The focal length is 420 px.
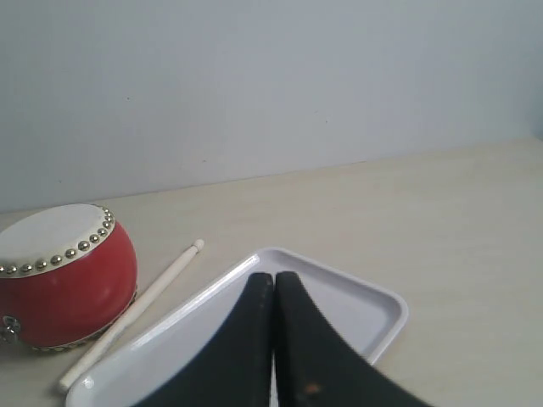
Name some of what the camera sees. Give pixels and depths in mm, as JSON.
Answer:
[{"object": "drum", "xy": [64, 275], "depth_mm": 376}, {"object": "drumstick", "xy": [137, 311], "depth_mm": 438}, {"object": "tray", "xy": [373, 316], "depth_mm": 390}]

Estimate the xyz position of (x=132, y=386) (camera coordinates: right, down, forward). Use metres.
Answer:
(-0.116, 0.168, 0.356)

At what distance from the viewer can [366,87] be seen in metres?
0.625

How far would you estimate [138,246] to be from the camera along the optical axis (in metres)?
0.556

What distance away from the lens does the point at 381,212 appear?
1.791ft

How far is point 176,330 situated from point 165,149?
0.335m

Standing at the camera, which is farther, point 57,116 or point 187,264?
point 57,116

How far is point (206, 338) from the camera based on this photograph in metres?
0.392

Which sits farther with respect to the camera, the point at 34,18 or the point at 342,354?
the point at 34,18

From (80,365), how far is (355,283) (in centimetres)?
27.0

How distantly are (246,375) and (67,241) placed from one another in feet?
1.212

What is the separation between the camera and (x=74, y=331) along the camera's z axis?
15.81 inches

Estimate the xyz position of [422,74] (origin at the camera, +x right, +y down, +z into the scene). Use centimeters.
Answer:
(22.3, -16.6, 61.8)

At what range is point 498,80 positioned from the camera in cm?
62.6

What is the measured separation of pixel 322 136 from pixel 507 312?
369 mm

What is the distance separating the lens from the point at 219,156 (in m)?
0.673

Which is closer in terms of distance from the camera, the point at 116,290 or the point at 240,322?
the point at 240,322

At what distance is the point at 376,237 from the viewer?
0.498 meters
